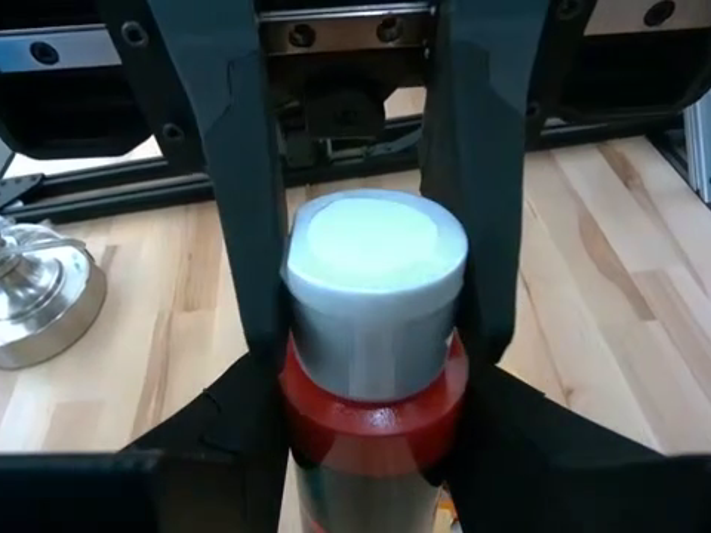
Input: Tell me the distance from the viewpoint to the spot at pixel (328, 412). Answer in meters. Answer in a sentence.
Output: In this image, the depth of the spot at pixel (328, 412) is roughly 0.072 meters.
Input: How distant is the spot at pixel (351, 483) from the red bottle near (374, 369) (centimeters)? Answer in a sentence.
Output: The straight-line distance between the red bottle near (374, 369) and the spot at pixel (351, 483) is 2.3 centimeters.
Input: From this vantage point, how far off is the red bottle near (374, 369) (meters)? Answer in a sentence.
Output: The red bottle near (374, 369) has a depth from the camera of 0.068 meters.
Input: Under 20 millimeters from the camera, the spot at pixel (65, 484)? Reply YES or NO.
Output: NO
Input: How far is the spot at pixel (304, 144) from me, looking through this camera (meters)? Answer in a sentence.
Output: Looking through the camera, the spot at pixel (304, 144) is about 0.514 meters away.
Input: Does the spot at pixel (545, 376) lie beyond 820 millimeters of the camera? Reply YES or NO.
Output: NO
